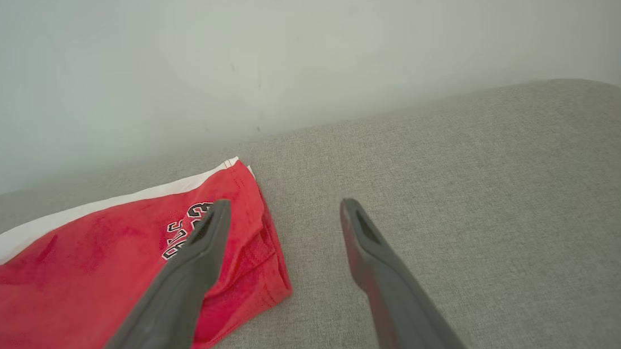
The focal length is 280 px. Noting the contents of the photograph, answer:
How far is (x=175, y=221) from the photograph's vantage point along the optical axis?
22.4 centimetres

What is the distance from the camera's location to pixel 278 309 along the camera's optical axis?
0.188 m

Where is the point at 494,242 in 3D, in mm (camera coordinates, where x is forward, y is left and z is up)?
(201, -130, -48)

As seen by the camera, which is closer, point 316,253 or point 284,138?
point 316,253

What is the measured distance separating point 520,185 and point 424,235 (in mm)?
94

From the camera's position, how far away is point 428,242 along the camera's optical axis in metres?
0.206

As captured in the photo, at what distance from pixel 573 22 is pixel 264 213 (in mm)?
482

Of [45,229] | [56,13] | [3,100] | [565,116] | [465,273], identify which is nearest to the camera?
[465,273]

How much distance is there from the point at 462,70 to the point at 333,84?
0.625 ft

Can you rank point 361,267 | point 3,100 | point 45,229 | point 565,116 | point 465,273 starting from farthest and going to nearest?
point 3,100, point 565,116, point 45,229, point 465,273, point 361,267

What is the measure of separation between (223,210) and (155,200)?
18.1cm

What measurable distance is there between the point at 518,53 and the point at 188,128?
518 mm

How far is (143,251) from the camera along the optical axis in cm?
20.6

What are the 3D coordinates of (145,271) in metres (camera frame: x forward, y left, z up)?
(0.195, 0.122, -0.072)

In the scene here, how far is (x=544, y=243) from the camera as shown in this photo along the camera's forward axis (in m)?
0.197

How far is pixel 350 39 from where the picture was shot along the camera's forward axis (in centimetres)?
37.3

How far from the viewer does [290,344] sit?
6.82 inches

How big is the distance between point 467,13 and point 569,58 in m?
0.194

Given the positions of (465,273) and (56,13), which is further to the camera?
(56,13)

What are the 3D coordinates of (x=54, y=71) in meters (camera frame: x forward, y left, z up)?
(0.366, 0.371, 0.151)

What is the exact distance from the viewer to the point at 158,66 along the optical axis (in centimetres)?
37.8

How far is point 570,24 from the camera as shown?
0.376 metres

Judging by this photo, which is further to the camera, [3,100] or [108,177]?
[3,100]
